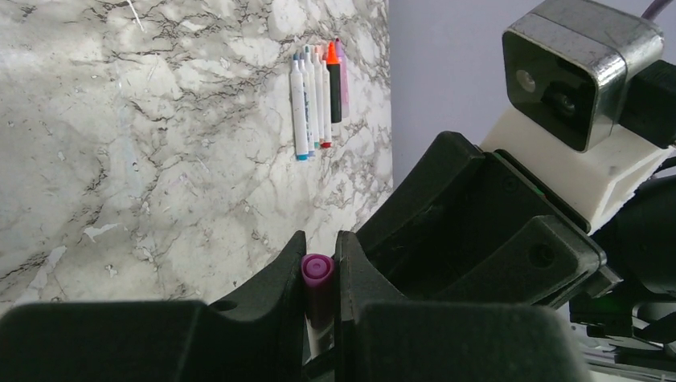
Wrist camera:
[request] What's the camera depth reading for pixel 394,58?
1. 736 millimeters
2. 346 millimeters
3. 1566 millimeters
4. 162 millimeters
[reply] 1
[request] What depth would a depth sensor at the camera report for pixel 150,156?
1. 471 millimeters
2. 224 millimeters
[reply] 2
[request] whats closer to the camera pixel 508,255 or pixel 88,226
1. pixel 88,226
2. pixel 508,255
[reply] 2
